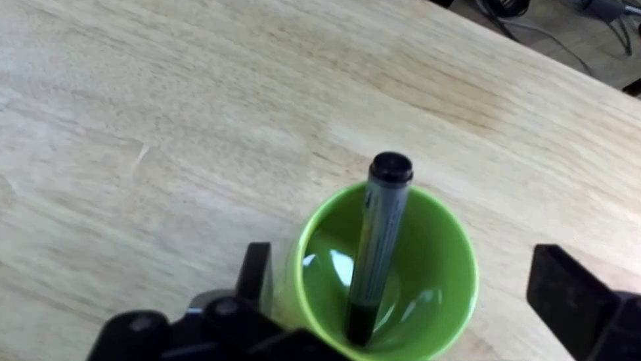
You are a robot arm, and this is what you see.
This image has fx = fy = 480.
- depth separation the point at x=464, y=65 to the point at x=584, y=20: 0.93 metres
- camera range to the marker seen at x=379, y=240: 0.21 metres
- depth of the point at x=596, y=319: 0.12 metres
